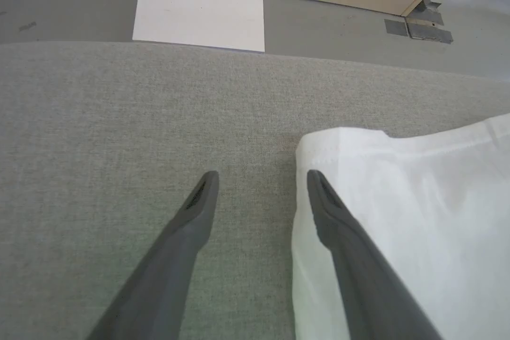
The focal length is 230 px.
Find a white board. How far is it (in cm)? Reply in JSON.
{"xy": [205, 22], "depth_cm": 40.3}
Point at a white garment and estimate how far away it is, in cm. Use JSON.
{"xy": [446, 192], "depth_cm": 15.6}
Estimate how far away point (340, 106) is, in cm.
16.0
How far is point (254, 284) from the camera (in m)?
0.12
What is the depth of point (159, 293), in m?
0.06
